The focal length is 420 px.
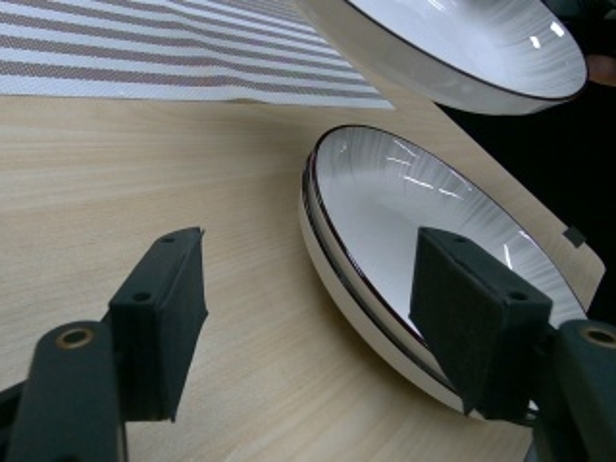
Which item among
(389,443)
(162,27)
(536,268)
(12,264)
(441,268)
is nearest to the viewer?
(441,268)

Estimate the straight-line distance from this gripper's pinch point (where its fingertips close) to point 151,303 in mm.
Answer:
55

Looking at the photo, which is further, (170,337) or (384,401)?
(384,401)

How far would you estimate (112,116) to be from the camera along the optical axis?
0.203 metres

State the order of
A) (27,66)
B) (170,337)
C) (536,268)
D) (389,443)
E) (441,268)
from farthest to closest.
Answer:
(536,268), (27,66), (389,443), (441,268), (170,337)

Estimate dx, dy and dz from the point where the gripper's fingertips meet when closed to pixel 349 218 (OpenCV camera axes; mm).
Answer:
(22, -15, 128)

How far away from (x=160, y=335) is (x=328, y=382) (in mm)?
116

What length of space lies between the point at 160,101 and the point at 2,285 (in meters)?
0.144

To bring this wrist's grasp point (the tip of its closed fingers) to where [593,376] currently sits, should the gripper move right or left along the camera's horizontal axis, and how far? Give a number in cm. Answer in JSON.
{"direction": "right", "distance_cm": 3.8}

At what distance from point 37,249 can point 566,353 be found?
15.2 centimetres

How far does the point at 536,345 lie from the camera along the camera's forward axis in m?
0.075

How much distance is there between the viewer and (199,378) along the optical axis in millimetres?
141

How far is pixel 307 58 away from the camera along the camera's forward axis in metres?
0.410

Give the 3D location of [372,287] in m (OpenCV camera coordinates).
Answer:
(0.024, 0.021, 0.160)

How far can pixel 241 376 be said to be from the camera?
0.150 m

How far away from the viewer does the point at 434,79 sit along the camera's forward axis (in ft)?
0.581

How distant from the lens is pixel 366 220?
25.5 cm

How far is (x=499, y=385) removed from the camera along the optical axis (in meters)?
0.077

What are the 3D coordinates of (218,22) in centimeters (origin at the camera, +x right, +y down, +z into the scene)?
(-7.7, -18.0, 35.3)

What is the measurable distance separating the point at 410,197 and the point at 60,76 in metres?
0.223

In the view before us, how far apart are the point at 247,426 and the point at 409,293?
124 millimetres

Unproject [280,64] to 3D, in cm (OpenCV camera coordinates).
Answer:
(-2.5, -14.5, 36.2)

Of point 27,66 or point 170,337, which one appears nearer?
point 170,337

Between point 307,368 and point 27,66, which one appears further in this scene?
point 27,66

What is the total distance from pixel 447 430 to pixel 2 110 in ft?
0.779

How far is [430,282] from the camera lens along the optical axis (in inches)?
3.87

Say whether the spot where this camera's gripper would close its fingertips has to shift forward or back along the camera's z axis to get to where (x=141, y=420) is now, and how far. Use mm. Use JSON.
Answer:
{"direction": "back", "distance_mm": 42}
